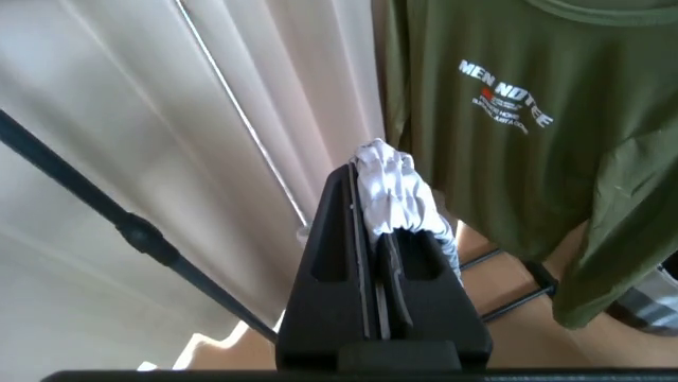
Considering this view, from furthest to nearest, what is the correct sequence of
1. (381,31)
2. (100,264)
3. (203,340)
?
1. (203,340)
2. (100,264)
3. (381,31)

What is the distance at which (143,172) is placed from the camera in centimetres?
64.5

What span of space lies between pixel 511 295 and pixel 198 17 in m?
1.122

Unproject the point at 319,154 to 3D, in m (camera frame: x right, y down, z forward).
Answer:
(-0.030, -0.080, 0.720)

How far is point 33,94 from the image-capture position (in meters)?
0.507

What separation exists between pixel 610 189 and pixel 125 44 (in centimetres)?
68.9

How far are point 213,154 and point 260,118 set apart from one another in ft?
0.383

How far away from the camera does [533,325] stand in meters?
1.025

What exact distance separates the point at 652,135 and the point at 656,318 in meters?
0.675

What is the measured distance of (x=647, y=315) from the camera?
81.3cm

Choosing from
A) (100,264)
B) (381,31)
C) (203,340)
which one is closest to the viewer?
(381,31)

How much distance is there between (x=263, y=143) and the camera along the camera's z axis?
66.9 centimetres

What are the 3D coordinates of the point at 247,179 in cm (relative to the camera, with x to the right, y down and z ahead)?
(-17.9, -2.7, 72.0)

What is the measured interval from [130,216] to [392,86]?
479mm

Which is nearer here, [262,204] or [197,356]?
[262,204]

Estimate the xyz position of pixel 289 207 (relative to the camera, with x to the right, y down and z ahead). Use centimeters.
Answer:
(-10.3, 3.4, 81.6)

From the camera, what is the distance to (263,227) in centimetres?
83.7

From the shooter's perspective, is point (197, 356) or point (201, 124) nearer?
point (201, 124)

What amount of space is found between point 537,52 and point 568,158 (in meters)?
0.164

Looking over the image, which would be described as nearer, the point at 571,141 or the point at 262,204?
the point at 571,141

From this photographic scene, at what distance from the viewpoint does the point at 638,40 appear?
0.357m

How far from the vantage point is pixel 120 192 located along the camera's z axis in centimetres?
64.2

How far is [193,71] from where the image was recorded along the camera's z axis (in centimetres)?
55.0
